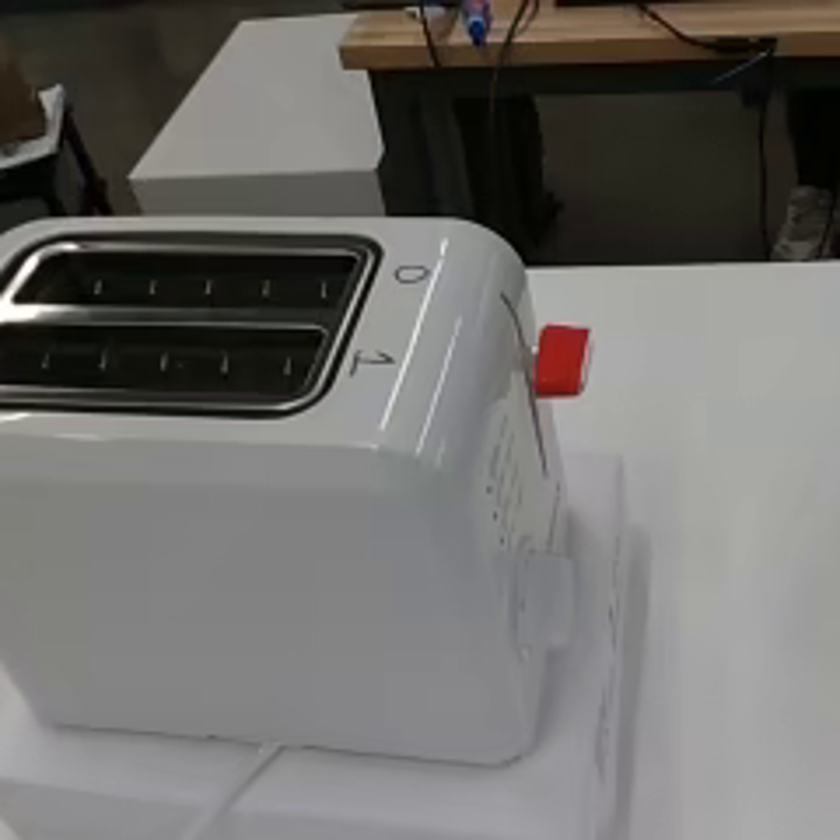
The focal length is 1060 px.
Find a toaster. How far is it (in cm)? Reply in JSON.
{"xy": [243, 481], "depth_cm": 35.2}
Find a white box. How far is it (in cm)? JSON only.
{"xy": [274, 134], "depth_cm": 165.5}
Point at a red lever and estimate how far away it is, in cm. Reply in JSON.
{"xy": [561, 344], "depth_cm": 42.4}
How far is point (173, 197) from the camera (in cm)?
163.8
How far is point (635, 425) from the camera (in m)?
0.666
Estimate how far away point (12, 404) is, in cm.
37.6
